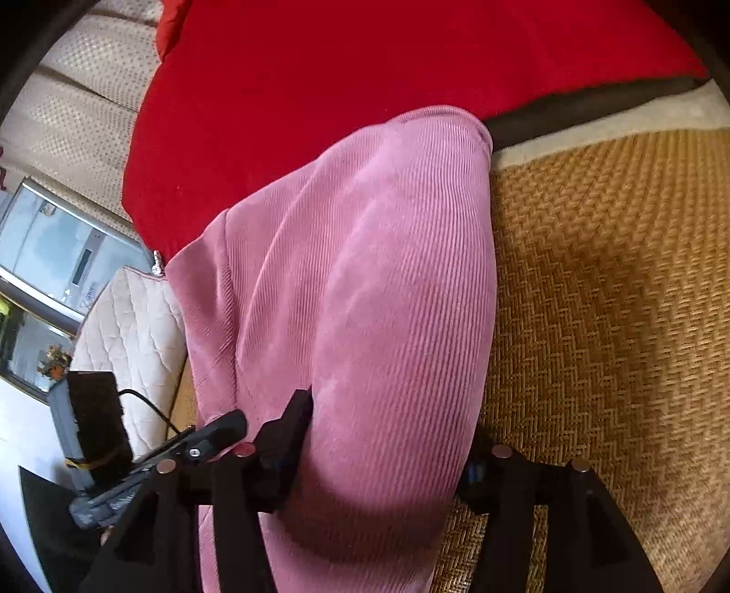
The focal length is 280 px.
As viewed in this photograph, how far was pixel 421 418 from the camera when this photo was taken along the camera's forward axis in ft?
0.256

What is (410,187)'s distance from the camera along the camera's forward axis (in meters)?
0.110

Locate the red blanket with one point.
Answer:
(365, 59)

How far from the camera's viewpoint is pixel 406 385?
0.082m

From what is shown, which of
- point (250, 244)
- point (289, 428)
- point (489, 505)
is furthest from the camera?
point (250, 244)

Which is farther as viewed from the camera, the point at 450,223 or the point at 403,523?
the point at 450,223

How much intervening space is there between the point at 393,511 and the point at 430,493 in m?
0.012

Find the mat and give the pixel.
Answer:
(616,297)

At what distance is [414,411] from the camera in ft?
0.259

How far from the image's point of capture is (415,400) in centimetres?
8.0

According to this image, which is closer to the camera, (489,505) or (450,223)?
(489,505)

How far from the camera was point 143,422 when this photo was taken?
18.82 inches

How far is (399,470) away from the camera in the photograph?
7.3cm

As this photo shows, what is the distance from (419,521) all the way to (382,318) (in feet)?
0.217

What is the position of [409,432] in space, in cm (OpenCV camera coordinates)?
(1.1, 3.4, 7.7)

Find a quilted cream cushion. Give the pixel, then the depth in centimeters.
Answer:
(132, 329), 60.3 centimeters

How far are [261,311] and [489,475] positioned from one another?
143mm

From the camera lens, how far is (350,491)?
0.239ft

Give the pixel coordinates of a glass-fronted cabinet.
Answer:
(55, 256)

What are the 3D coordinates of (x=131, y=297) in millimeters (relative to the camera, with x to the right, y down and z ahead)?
(-755, -61, 649)
